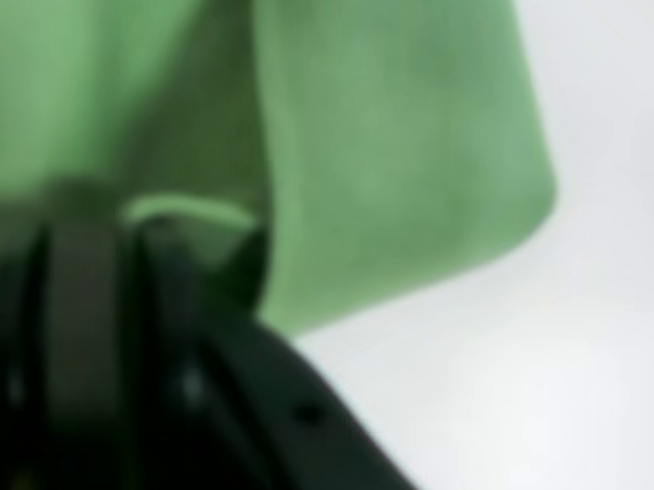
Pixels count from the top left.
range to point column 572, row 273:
20.9 centimetres.
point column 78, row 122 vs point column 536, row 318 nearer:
Point column 78, row 122.
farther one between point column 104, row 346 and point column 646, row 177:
Point column 646, row 177.
